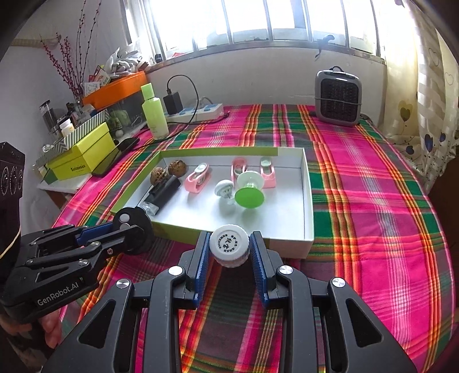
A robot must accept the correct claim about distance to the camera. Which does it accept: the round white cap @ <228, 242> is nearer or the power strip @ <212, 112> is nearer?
the round white cap is nearer

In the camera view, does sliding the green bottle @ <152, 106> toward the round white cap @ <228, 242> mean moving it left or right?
right

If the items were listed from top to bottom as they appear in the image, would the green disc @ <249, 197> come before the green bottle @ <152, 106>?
no

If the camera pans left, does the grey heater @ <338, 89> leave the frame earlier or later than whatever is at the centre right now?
earlier

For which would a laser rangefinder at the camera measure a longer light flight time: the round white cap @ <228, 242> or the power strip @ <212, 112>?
the power strip

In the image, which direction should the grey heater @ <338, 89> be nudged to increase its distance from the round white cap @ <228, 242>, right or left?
right

